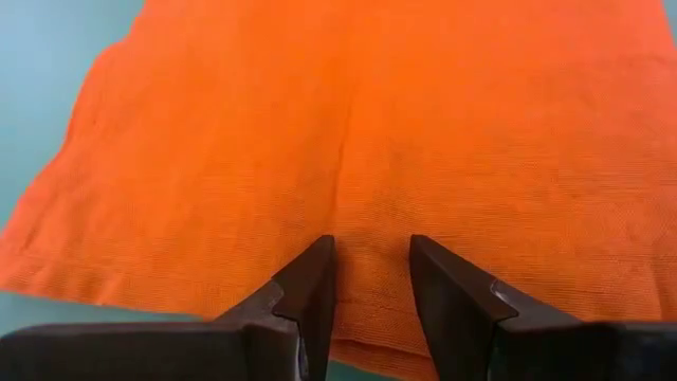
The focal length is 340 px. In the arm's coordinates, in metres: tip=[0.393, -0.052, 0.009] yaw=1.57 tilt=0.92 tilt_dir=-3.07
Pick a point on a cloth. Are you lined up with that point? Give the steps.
Cloth: at (360, 159)
Spot straight below the gripper: (373, 254)
Gap right in the image ≈ -0.002 m
Gap up in the image ≈ 0.035 m
Image right, in the arm's axes = (cos(yaw), sin(yaw)) = (cos(1.57), sin(1.57)) = (0.001, 1.000)
Image up, in the arm's axes = (-sin(yaw), cos(yaw)) = (-1.000, 0.001)
Move = gap right · image right + gap up · image up = -0.002 · (0.001, 1.000) + 0.035 · (-1.000, 0.001) = (-0.035, -0.002) m
Target = tip + move = (0.393, -0.052) + (-0.035, -0.002) = (0.358, -0.054) m
Length of the move = √((-0.035)² + (-0.002)²) = 0.035 m
Lined up (within 0.02 m)? 0.035 ≥ 0.02, so no
